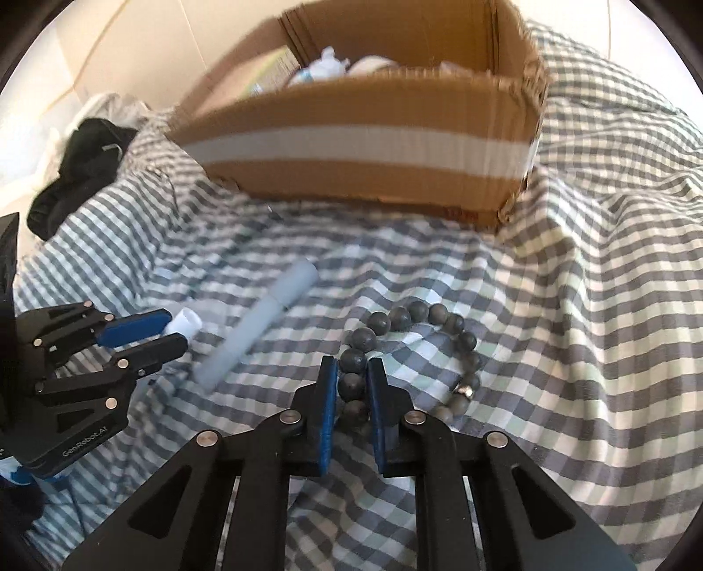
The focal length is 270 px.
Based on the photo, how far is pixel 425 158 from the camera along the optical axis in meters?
0.14

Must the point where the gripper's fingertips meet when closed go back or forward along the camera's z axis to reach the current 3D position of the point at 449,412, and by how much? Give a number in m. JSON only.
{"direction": "back", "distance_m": 0.018}

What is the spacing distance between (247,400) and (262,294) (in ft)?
0.28

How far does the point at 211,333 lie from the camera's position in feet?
0.65

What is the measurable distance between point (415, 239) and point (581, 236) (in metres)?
0.13

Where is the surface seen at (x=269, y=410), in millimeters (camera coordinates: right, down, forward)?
(-51, 72, 152)

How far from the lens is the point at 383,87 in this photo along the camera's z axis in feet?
0.32

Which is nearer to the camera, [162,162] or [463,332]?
[463,332]

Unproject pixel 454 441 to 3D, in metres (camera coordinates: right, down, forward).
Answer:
(0.030, 0.043, 0.066)

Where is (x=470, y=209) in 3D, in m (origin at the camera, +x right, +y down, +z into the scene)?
(0.084, -0.060, 0.174)

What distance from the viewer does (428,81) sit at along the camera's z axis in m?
0.09

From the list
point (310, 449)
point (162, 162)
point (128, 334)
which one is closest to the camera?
point (310, 449)

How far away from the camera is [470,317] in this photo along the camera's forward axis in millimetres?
150

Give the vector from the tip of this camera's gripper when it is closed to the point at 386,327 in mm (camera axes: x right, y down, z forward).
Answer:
(17, -19, 10)

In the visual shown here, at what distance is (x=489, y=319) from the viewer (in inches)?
5.77

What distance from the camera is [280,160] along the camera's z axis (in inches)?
6.95

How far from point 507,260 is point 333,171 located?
137 millimetres

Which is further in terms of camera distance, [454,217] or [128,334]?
[454,217]

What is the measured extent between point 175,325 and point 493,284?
0.680 feet

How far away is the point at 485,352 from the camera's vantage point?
0.14 m

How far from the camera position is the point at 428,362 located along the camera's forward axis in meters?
0.14

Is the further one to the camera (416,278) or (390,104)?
(416,278)

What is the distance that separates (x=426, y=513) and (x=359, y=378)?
0.07 m

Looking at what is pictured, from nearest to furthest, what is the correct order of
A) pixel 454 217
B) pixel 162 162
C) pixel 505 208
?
1. pixel 505 208
2. pixel 454 217
3. pixel 162 162

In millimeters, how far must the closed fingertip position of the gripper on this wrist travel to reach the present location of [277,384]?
62

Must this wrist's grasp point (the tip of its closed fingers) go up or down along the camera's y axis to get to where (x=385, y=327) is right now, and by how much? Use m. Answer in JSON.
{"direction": "up", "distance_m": 0.019}

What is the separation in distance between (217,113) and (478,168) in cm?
16.7
